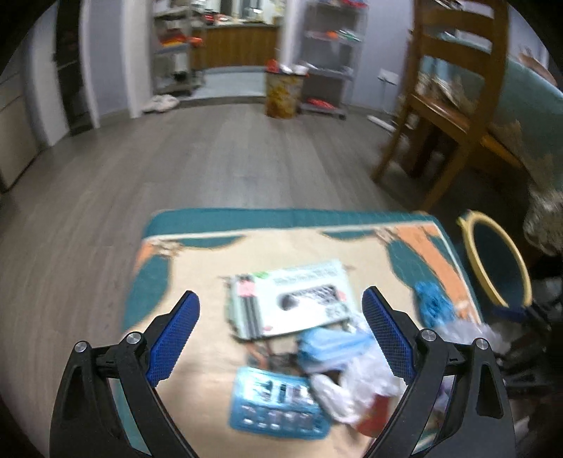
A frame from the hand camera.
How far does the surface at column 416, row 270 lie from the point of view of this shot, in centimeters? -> 27.4 centimeters
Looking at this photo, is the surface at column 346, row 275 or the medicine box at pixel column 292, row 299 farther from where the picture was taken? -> the surface at column 346, row 275
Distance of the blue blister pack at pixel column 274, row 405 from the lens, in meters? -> 0.153 meters
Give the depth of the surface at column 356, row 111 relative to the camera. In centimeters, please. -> 142.0 centimeters
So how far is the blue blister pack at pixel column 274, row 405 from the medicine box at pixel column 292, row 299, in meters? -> 0.111 meters
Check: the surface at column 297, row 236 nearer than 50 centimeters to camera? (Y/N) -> Y
